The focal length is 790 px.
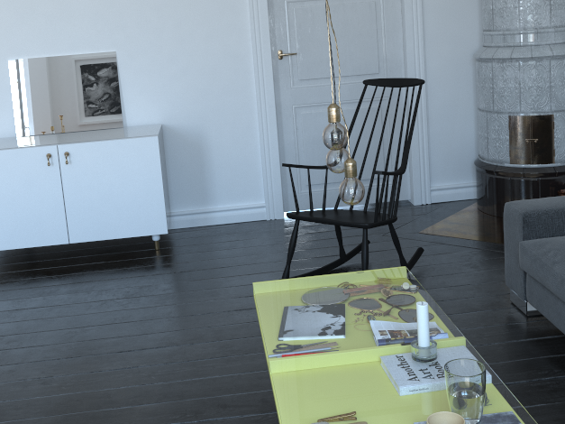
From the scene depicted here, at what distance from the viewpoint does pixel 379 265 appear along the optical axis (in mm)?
4403

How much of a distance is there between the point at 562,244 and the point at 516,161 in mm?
1793

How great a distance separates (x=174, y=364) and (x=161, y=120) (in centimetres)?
233

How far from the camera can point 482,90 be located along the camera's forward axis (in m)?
5.10

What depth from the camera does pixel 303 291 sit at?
32.6 feet

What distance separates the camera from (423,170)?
18.2ft

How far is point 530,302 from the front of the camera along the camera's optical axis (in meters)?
3.47

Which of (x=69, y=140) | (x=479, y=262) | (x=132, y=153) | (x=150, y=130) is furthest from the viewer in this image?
(x=150, y=130)

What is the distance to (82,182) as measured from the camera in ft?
15.7

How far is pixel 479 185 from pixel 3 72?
3.23 m

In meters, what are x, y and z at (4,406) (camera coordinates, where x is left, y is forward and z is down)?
(1.07, 3.13, 0.74)

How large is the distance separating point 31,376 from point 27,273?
150cm

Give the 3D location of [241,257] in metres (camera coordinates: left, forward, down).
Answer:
(0.25, 4.74, 0.27)

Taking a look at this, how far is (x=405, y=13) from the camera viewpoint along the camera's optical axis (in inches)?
208

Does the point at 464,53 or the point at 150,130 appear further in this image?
the point at 150,130

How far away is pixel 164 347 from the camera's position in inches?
140

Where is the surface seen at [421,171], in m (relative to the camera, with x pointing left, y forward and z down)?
(-0.97, 5.56, -0.28)

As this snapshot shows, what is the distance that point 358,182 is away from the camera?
7.32ft

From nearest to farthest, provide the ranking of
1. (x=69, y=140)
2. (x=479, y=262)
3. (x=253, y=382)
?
(x=253, y=382), (x=479, y=262), (x=69, y=140)

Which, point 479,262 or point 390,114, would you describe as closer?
point 479,262

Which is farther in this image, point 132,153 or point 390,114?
point 390,114

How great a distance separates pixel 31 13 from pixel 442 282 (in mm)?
3099

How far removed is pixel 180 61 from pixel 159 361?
2.44 m
